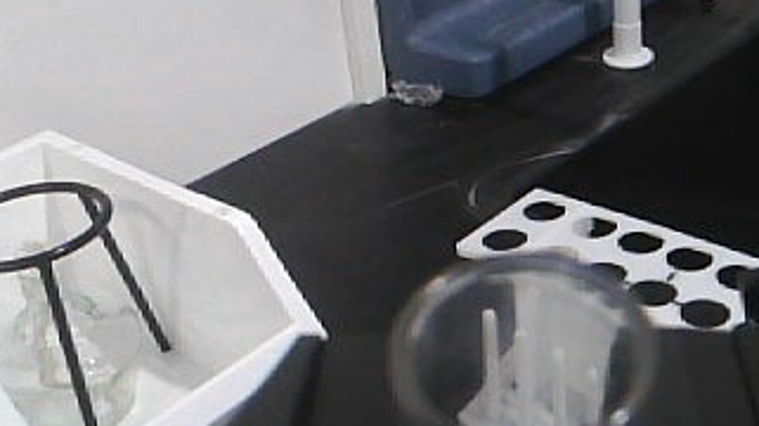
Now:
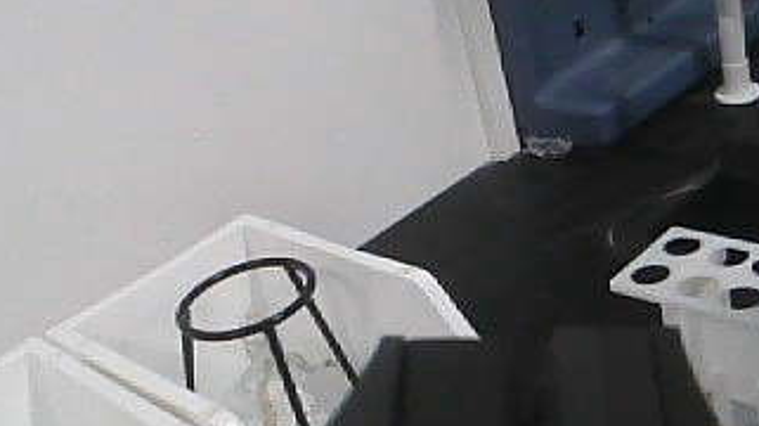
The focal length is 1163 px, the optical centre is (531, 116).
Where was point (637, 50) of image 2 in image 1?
[525, 0]
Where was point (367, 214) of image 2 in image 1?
[204, 148]
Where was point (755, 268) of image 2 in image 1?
[621, 243]
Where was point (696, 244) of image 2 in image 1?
[559, 211]
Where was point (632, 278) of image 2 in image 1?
[483, 241]
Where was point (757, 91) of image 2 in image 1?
[648, 56]
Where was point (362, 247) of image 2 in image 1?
[191, 184]
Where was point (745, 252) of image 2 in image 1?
[613, 223]
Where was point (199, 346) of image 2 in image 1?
out of view
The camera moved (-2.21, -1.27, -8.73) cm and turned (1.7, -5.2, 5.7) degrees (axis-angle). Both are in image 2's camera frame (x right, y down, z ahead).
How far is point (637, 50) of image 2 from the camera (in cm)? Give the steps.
Same point in image 1: (525, 0)
Lens distortion: small
Corrected for the turn = (525, 0) rotated by (-1.7, 5.2, -5.7) degrees = (621, 30)
Disparity in y = 30 − 50 = -20 px
Pixels from centre = 30 − 116 = -86 px
Depth = (focal length × move down − pixels from centre × move ahead) / disparity = (1163 × (-1.27) − (-86) × (-8.73)) / (-20) = (-1477.01 − 750.78) / (-20) = -2227.79 / (-20) = 111.4 cm
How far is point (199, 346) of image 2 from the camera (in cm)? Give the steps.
Same point in image 1: out of view, so can't triangulate
Estimated depth ≈ 69.3 cm
